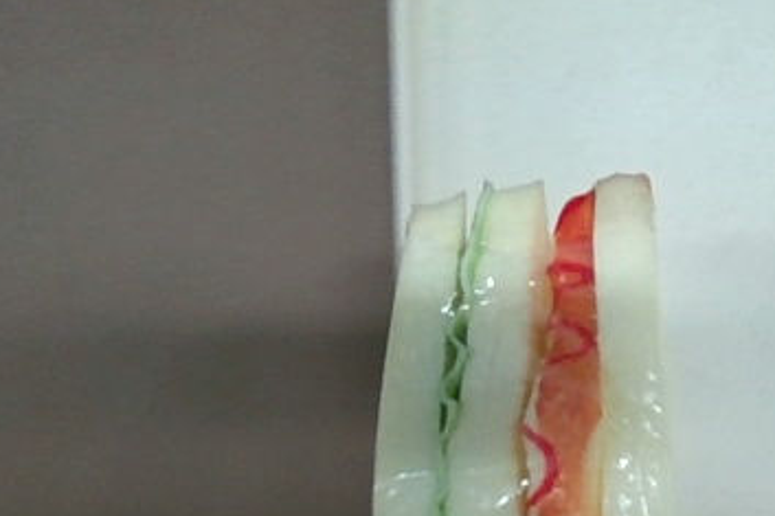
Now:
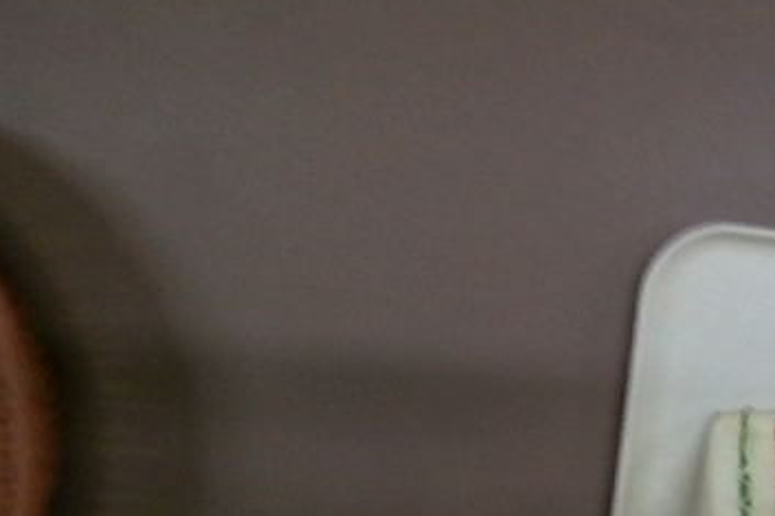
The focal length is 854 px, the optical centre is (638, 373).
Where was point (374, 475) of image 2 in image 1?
[49, 322]
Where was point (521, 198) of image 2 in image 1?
out of view
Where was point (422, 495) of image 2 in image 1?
[125, 343]
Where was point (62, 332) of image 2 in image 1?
out of view
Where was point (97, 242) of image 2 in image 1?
out of view
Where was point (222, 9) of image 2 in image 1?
out of view
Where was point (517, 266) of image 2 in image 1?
out of view
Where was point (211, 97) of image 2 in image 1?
out of view
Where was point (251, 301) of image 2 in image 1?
out of view
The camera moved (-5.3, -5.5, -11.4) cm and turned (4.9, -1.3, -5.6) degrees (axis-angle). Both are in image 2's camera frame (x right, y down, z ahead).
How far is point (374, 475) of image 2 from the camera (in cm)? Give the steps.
In image 1: (49, 322)
Lens distortion: small
Corrected for the turn = (49, 322) rotated by (-4.9, 1.3, 5.6) degrees = (84, 340)
Parallax in x = 84 − 374 = -290 px
Pixels from centre = 84 − 638 = -554 px
Depth = (focal length × move right − pixels from centre × move ahead) ÷ parallax = (854 × (-5.3) − (-554) × (-11.4)) ÷ (-290) = (-4526.2 − 6315.6) ÷ (-290) = -10841.8 ÷ (-290) = 37.4 cm
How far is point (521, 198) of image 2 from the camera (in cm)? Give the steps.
In image 1: out of view, so can't triangulate
Estimated depth ≈ 35.7 cm
